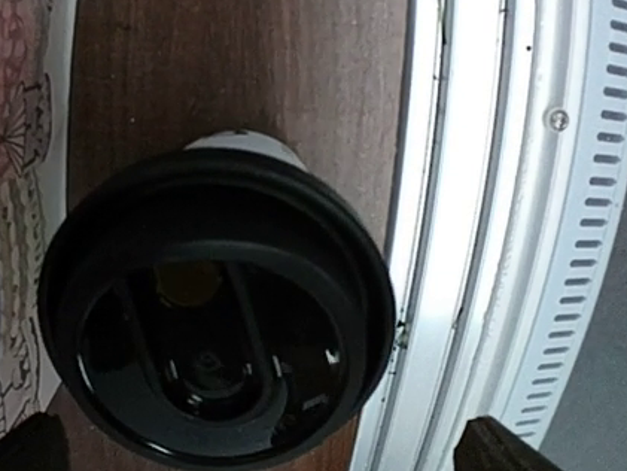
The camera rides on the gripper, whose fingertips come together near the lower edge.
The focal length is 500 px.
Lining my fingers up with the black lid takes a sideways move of 10 mm to the left.
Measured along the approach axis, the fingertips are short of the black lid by 18 mm.
